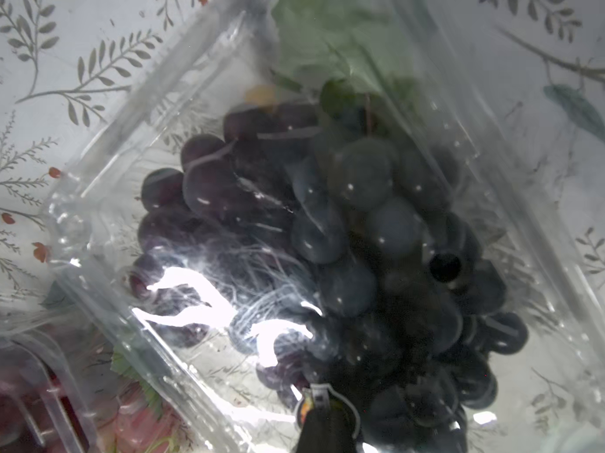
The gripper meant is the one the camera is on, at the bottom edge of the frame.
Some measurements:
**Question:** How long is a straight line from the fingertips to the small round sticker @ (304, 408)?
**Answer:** 1.1 cm

